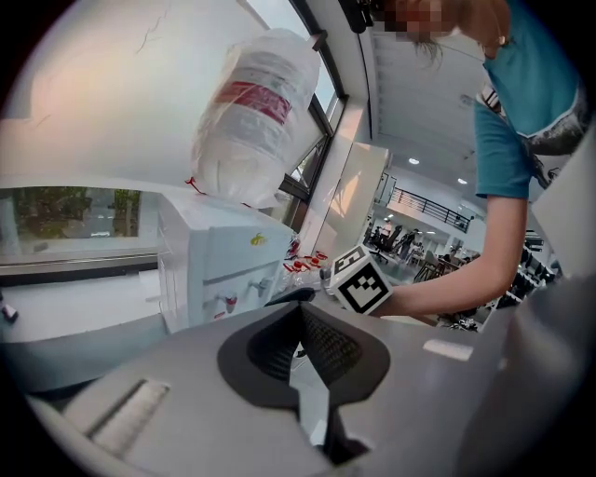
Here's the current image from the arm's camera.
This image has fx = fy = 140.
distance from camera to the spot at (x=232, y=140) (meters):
0.22
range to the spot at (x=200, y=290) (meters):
0.22
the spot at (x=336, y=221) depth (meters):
1.52
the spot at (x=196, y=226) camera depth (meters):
0.18
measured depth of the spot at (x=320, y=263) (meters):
1.29
